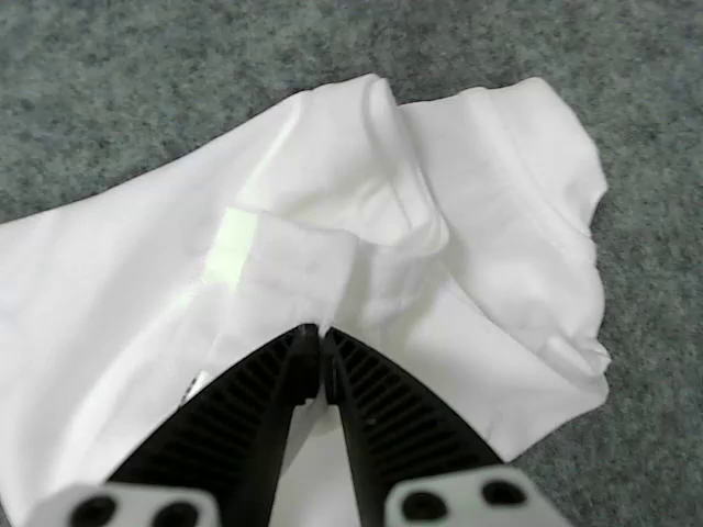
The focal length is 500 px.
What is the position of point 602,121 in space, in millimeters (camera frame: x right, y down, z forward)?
(95, -49, 182)

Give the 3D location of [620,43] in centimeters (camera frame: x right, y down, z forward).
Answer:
(10.4, -7.9, 18.6)

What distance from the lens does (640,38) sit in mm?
187

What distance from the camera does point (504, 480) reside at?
0.078 metres

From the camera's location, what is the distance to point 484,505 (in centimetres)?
7.4

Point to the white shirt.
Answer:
(472, 220)

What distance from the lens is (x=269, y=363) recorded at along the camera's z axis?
4.52 inches

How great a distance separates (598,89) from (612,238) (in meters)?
0.055

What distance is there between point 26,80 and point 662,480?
252mm

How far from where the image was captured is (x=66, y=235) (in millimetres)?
157

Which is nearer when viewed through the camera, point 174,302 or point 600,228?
point 174,302

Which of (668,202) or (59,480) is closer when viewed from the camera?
(59,480)

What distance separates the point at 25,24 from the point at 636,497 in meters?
0.260

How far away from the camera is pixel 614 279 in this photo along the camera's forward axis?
177 mm

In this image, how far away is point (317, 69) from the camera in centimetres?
17.2

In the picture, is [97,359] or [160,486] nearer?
[160,486]

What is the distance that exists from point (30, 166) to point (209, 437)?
122mm

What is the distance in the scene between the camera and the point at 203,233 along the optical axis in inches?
6.04
